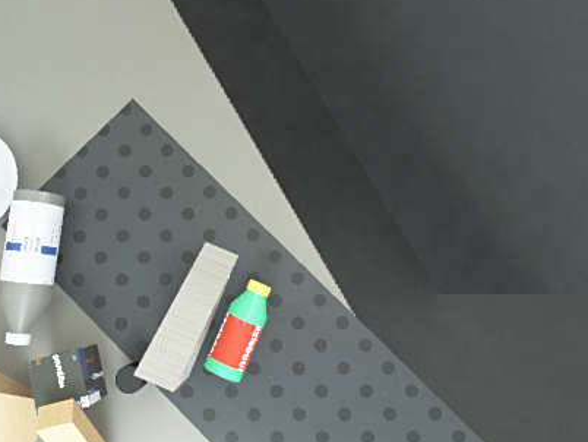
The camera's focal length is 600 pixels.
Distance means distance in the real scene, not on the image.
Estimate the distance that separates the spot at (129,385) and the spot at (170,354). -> 9.8 cm.
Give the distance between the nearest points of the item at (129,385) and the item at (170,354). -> 1.3 cm.
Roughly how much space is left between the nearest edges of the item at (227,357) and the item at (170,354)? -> 1.5 cm.
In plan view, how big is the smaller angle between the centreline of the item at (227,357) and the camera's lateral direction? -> 67°.
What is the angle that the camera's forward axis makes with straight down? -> 7°.
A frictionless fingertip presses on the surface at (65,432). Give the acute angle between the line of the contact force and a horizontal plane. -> 42°.
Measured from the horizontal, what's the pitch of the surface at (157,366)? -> 37°.
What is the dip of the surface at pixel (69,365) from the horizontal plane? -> 0°.
